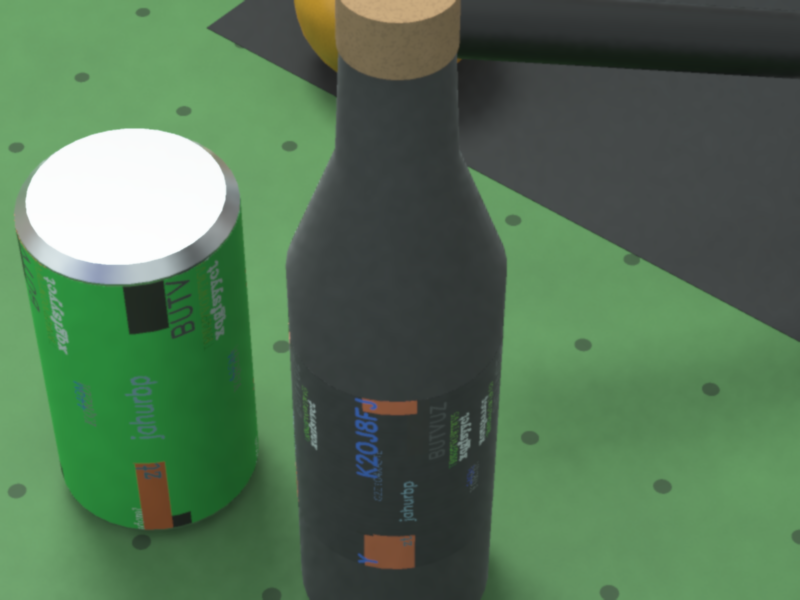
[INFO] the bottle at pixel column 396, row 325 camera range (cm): 50.4
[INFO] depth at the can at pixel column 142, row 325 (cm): 56.2
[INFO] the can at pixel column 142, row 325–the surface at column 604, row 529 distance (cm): 17.4
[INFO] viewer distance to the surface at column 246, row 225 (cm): 73.7
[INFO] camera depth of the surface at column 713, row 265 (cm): 72.2
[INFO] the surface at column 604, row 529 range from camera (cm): 63.8
